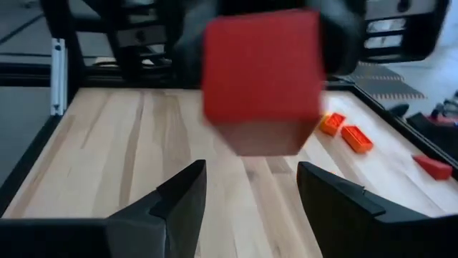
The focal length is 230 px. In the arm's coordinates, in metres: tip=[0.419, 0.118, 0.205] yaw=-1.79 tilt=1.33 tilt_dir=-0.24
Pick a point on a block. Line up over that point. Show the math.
Block: at (261, 72)
Where the gripper would land: (255, 168)
Error right in the image ≈ -0.008 m, after correcting for the viewing angle (in raw pixels, the point is right of the landing spot)
Error up in the image ≈ -0.017 m, after correcting for the viewing angle (in raw pixels, the point is above the landing spot)
Image right, in the arm's axes = (cos(yaw), sin(yaw)) = (cos(-1.79), sin(-1.79)) = (-0.217, -0.976)
Image up, in the arm's axes = (-sin(yaw), cos(yaw)) = (0.976, -0.217)
Move = error right * image right + error up * image up = -0.008 * (-0.217, -0.976) + (-0.017) * (0.976, -0.217) = (-0.015, 0.011) m
Goal = tip + move = (0.419, 0.118) + (-0.015, 0.011) = (0.404, 0.129) m
Length of the move = sqrt((-0.015)^2 + 0.011^2) = 0.019 m
Lined up before moving (within 0.02 m)? 0.019 < 0.02, so yes
